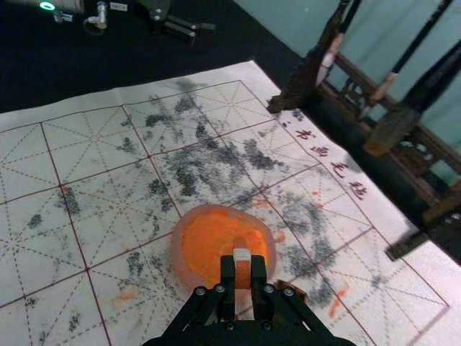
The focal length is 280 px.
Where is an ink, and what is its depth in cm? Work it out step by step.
Location: (205, 251)
Edges: (171, 252), (271, 233)
Apparent size = sqrt((271 - 171)^2 + (252 - 233)^2) = 102 px
Real size: about 10.1 cm
Distance from the camera = focal length * real size / apparent size = 280 * 10.1 / 102 = 27.7 cm
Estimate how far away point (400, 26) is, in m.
0.391
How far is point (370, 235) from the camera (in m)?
0.321
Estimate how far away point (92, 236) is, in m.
0.271
